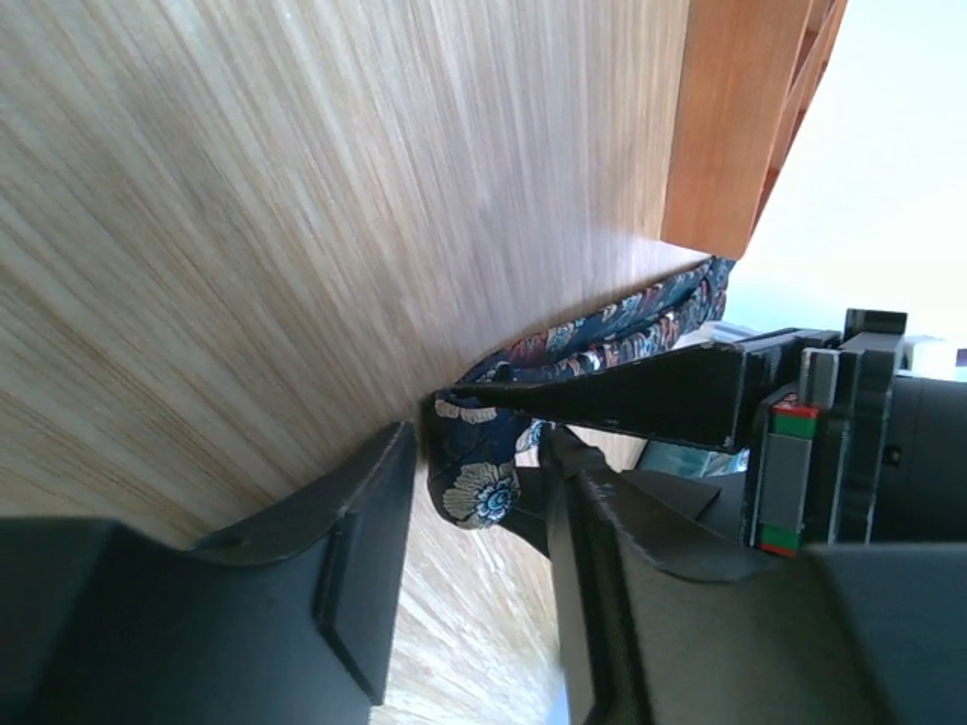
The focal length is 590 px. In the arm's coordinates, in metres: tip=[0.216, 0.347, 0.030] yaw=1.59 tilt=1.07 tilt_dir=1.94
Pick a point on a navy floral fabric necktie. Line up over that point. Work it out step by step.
Navy floral fabric necktie: at (475, 438)
Spot straight below the gripper: (474, 433)
Offset right in the image ~ -0.005 m
Offset up in the image ~ 0.002 m
Image right, in the arm's axes = (cos(yaw), sin(yaw)) = (cos(1.59), sin(1.59)) = (-0.019, 1.000)
Image up, in the arm's axes = (-sin(yaw), cos(yaw)) = (-1.000, -0.019)
Move = offset right * image right + offset up * image up = -0.005 * (-0.019, 1.000) + 0.002 * (-1.000, -0.019) = (-0.002, -0.005) m
Target = tip + move = (0.216, 0.347) + (-0.002, -0.005) = (0.214, 0.342) m
Length of the move = sqrt((-0.002)**2 + (-0.005)**2) = 0.005 m
Already lined up (within 0.02 m)? 0.005 < 0.02, so yes
